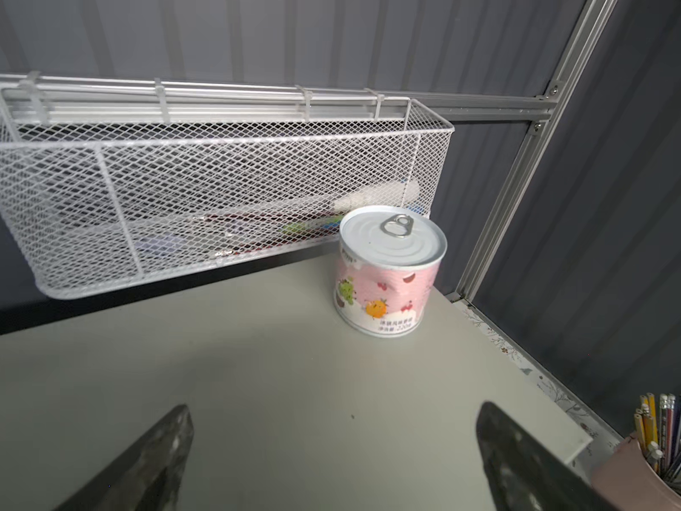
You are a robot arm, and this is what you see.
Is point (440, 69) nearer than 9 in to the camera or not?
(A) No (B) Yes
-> A
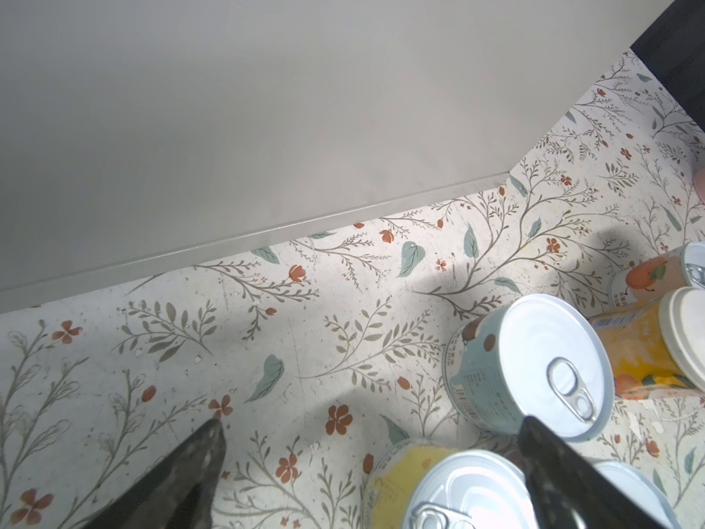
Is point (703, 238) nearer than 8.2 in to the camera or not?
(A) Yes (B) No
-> B
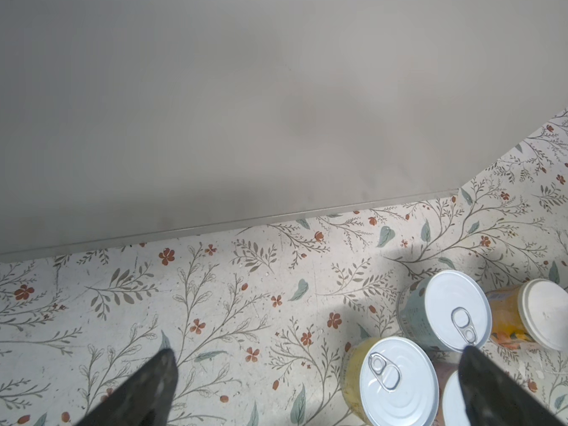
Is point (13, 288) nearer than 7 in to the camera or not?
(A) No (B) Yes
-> A
